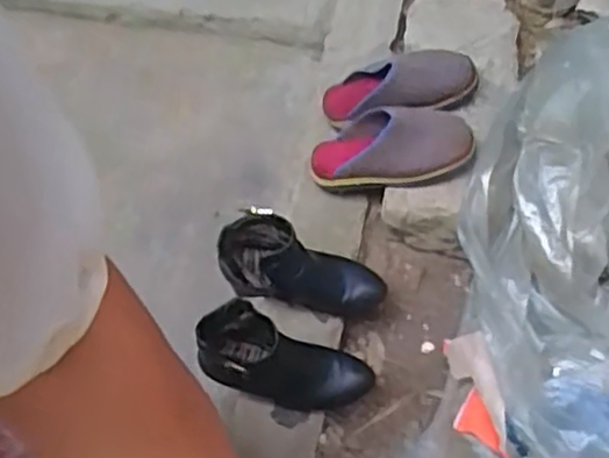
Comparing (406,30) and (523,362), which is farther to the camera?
(406,30)

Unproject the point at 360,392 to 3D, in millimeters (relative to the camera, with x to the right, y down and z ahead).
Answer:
(75, 218, 1080)

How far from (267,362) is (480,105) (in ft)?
1.70

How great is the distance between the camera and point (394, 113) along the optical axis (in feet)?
3.75

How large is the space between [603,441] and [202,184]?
0.76 m

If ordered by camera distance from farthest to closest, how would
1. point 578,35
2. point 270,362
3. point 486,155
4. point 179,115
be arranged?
point 179,115
point 578,35
point 486,155
point 270,362

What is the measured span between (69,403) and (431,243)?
90.7cm

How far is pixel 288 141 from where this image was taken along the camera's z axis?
4.548ft

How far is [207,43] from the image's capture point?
1.54 meters

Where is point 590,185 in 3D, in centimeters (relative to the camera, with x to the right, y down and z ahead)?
(41.4, -6.3, 114.9)

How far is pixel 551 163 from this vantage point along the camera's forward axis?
3.707ft

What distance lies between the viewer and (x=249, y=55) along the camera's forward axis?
1.51m

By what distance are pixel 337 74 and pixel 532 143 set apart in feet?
1.27

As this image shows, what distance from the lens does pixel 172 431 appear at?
36.6 centimetres

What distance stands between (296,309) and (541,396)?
0.36 m

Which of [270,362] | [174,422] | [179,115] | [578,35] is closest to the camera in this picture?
[174,422]

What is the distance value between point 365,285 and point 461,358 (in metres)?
0.18

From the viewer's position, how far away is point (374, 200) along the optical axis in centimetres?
122.7

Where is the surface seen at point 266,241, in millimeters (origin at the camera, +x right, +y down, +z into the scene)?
(-50, 16, 1070)

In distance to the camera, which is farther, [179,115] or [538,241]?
[179,115]

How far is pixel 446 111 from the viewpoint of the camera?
1.17 meters

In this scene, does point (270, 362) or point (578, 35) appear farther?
point (578, 35)

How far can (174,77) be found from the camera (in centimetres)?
151.1
